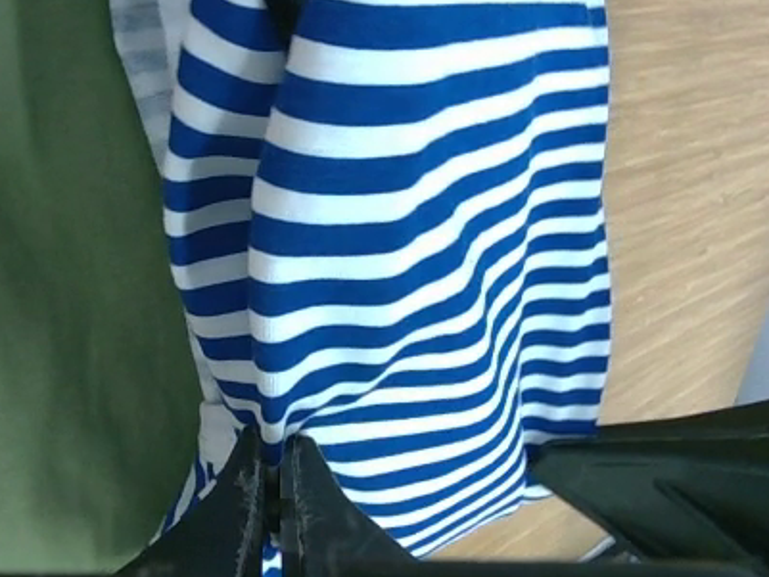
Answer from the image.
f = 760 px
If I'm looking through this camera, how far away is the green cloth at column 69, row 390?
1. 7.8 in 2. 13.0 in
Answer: 1
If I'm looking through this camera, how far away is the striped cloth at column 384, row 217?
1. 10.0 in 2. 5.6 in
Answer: 2
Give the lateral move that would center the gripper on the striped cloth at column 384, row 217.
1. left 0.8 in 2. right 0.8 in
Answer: 2
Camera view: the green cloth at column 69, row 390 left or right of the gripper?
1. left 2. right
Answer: 1
